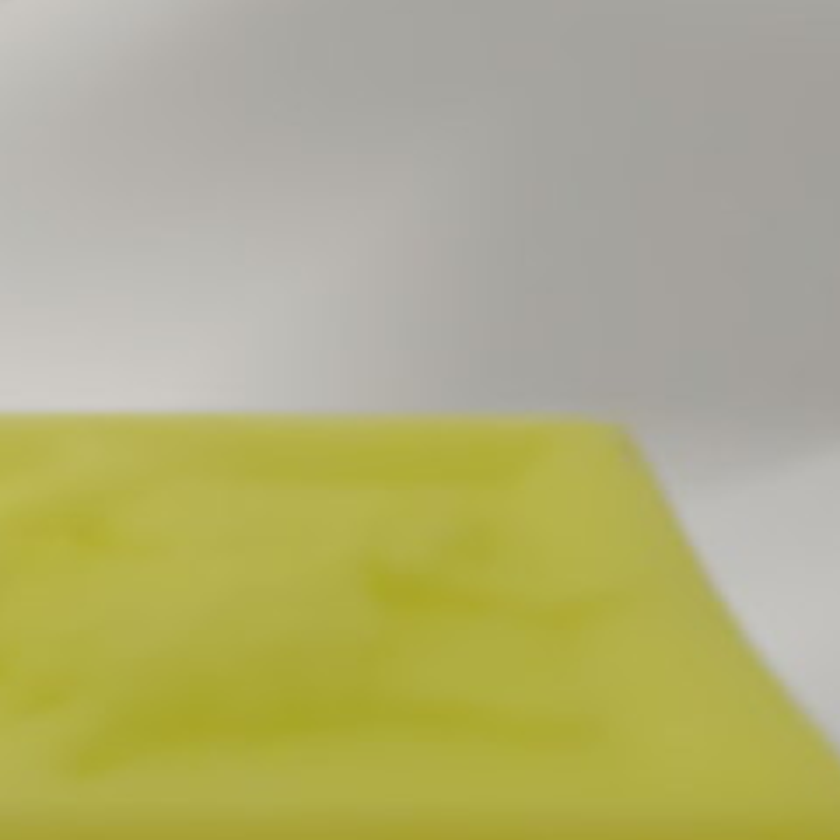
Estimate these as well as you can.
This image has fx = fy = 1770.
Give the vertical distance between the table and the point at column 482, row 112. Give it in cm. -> 0.0cm
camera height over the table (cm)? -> 20.5cm
